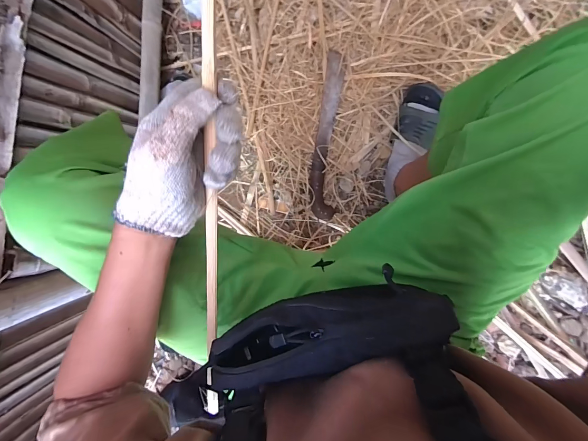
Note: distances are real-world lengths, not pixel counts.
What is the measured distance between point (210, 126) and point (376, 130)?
56.8 cm

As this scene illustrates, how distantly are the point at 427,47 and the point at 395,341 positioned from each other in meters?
0.699

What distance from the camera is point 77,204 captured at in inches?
13.41

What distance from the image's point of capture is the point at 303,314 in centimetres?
29.1

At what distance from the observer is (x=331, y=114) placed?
0.753 metres

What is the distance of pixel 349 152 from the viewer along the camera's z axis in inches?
30.66

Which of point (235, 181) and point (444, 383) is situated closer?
point (444, 383)

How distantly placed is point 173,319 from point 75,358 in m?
0.111

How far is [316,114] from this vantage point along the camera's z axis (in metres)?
0.763

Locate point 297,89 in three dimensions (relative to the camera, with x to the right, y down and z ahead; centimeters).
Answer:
(0.7, -32.4, 75.1)

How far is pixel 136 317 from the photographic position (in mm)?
337

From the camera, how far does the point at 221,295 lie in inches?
17.43

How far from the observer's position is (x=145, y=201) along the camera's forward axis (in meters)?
0.270

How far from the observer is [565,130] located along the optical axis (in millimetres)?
258

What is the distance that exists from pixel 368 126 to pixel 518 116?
49.2 centimetres

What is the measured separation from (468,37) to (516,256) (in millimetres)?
599

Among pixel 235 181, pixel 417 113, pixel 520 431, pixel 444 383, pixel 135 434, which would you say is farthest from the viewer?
pixel 235 181

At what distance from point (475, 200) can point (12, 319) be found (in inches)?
27.71

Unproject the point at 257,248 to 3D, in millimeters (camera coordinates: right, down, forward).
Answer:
(-60, 46, 502)

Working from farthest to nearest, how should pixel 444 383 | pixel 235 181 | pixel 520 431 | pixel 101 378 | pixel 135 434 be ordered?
pixel 235 181 → pixel 101 378 → pixel 135 434 → pixel 444 383 → pixel 520 431

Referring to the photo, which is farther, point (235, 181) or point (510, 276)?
point (235, 181)

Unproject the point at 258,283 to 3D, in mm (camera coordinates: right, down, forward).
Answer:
(-56, 99, 488)

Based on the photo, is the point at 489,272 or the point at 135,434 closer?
the point at 135,434
